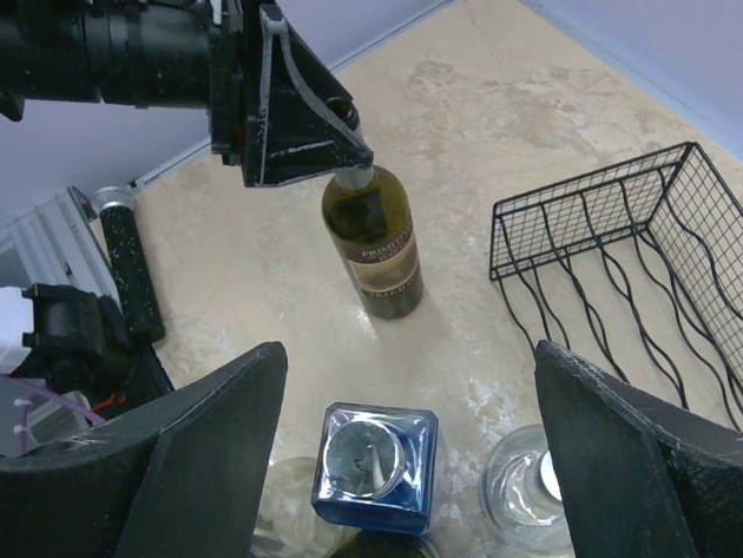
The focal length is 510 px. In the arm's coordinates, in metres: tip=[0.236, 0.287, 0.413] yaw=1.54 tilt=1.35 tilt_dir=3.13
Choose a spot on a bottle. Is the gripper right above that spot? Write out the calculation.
Bottle: pixel (366, 201)
Going straight down, the gripper lands at: (432, 466)
Offset right in the image ≈ -0.050 m
Offset up in the image ≈ 0.213 m
Image right, in the arm's axes = (cos(yaw), sin(yaw)) = (cos(1.54), sin(1.54)) = (0.031, 1.000)
Image up, in the arm's axes = (-sin(yaw), cos(yaw)) = (-1.000, 0.031)
Move = offset right × image right + offset up × image up = -0.050 × (0.031, 1.000) + 0.213 × (-1.000, 0.031) = (-0.215, -0.043) m
Target = tip + move = (0.236, 0.287) + (-0.215, -0.043) = (0.021, 0.244) m
Distance to move = √((-0.215)² + (-0.043)²) = 0.219 m
Lined up (within 0.02 m)? 0.219 ≥ 0.02, so no
